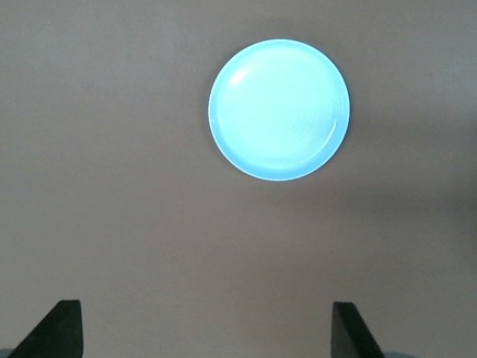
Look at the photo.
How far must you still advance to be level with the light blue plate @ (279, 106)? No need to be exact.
The light blue plate @ (279, 106): 421mm.
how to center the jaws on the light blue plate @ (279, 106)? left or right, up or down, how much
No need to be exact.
72mm right and 105mm up in the gripper frame.
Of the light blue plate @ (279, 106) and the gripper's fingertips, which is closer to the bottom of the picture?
The gripper's fingertips are closer to the bottom edge than the light blue plate @ (279, 106).
